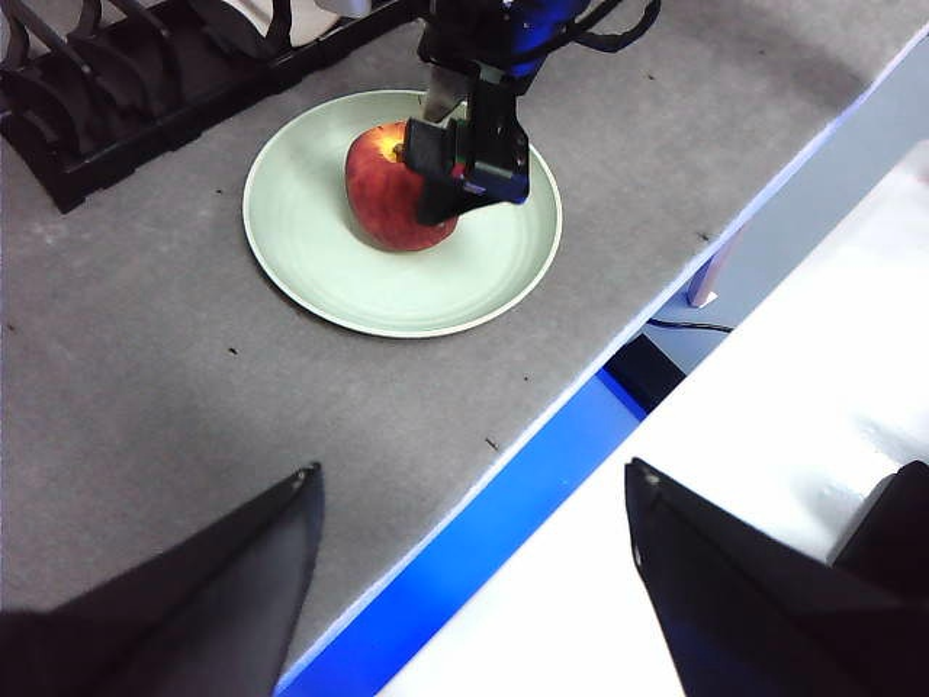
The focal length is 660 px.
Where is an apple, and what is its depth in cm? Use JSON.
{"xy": [382, 188], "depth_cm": 37.2}
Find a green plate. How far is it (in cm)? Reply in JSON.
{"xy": [437, 291], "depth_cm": 41.1}
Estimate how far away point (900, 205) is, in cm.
48.9
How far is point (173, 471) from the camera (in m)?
0.35
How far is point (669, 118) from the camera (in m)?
0.51
